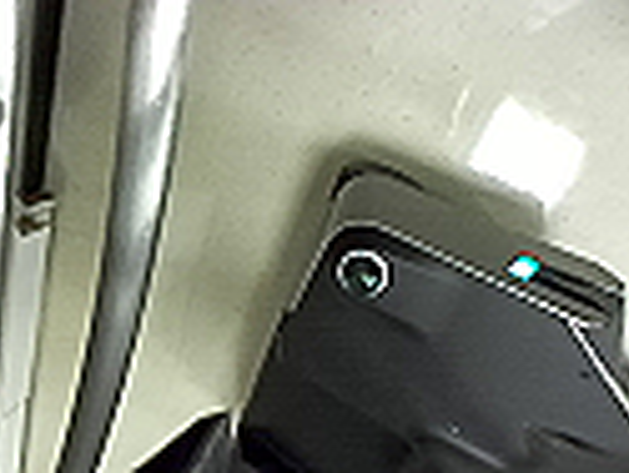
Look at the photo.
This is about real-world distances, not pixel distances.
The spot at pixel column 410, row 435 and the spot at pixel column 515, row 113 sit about 46.1 centimeters from each other.
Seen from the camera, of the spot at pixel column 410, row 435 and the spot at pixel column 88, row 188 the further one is the spot at pixel column 88, row 188.
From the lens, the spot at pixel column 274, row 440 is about 68.1 centimeters away.
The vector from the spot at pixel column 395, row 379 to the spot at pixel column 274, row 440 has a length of 26.6 centimeters.
